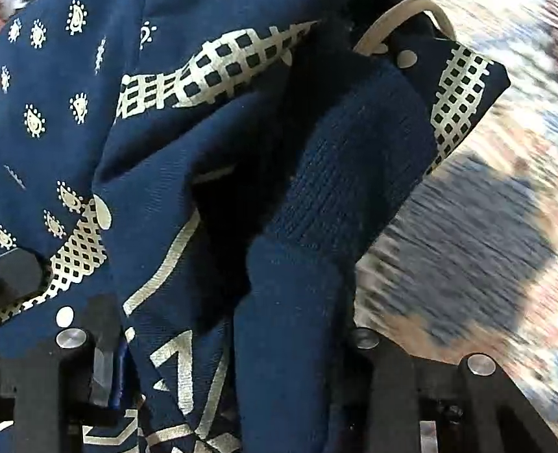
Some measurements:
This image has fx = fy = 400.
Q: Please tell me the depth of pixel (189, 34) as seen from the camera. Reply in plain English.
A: Approximately 8.6 centimeters.
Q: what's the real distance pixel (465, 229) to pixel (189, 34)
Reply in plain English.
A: Around 24.2 centimeters.
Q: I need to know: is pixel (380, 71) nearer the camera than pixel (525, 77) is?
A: Yes
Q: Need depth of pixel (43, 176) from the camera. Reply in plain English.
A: Approximately 12.0 centimeters.
